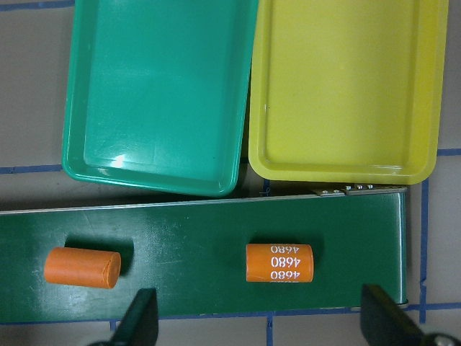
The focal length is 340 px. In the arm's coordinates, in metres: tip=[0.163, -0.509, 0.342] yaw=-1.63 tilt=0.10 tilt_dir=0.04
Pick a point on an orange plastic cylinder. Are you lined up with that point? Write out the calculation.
Orange plastic cylinder: pixel (271, 262)
Spot straight below the gripper: (244, 214)
Error right in the picture ≈ 0.031 m
Error up in the picture ≈ -0.057 m
Picture right, in the arm's axes = (cos(yaw), sin(yaw)) = (cos(-1.63), sin(-1.63)) = (-0.059, -0.998)
Picture up, in the arm's axes = (-sin(yaw), cos(yaw)) = (0.998, -0.059)
Move = error right × picture right + error up × picture up = 0.031 × (-0.059, -0.998) + (-0.057) × (0.998, -0.059) = (-0.059, -0.028) m
Target = tip + move = (0.163, -0.509) + (-0.059, -0.028) = (0.104, -0.537) m
Length of the move = √((-0.059)² + (-0.028)²) = 0.065 m
Lined up (within 0.02 m)? 0.065 ≥ 0.02, so no
